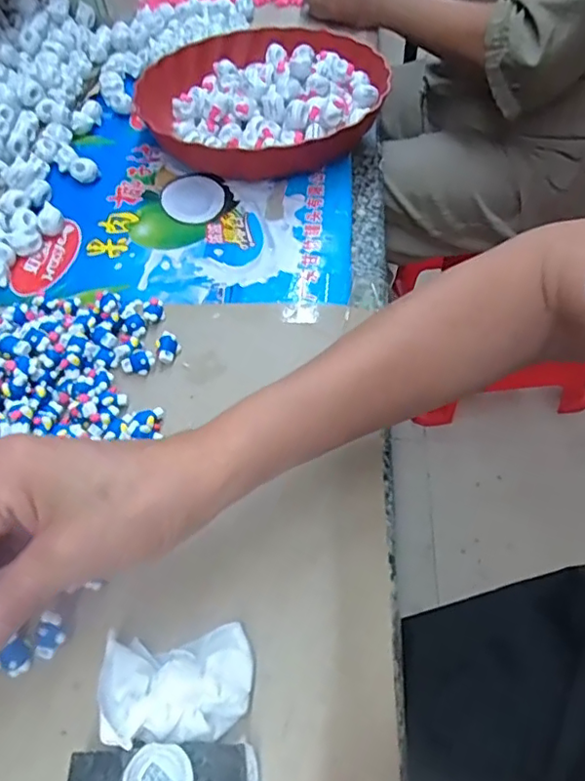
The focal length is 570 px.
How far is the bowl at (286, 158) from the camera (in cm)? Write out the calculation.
Edges: (136, 112), (390, 86)
True size ≈ 25.8 cm
Size in the image = √((390 − 136)² + (112 − 86)²) = 255 px
Depth = focal length × true size ÷ size in the image = 570 × 25.8 ÷ 255 = 57.7 cm
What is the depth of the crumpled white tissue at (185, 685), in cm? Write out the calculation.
Edges: (98, 685), (252, 685)
True size ≈ 7.1 cm
Size in the image = 252 − 98 = 154 px
Depth = focal length × true size ÷ size in the image = 570 × 7.1 ÷ 154 = 26.3 cm
